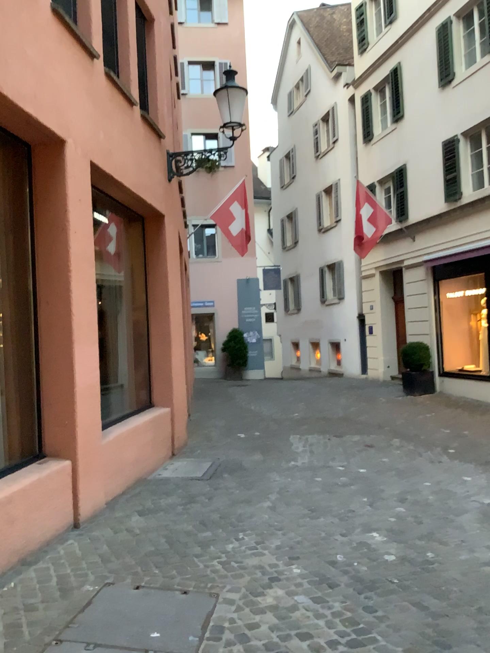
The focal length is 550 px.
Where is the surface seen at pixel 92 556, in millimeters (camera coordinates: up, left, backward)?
(-1619, 1040, -3744)

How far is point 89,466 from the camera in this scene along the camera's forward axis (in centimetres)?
464

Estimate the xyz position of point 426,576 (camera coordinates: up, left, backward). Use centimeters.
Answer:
(-167, -118, -355)

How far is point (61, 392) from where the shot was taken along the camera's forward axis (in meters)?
4.47

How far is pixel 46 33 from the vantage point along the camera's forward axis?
168 inches

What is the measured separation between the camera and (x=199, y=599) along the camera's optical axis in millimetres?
3162

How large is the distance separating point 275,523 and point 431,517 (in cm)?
135

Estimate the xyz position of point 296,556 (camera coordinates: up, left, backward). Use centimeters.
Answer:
(-165, -36, -381)

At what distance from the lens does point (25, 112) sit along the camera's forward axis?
12.7 feet

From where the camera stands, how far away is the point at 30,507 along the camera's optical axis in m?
3.70

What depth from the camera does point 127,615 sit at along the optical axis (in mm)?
2955

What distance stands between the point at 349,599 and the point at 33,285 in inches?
134

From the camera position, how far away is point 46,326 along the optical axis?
178 inches

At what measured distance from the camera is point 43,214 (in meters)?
4.55
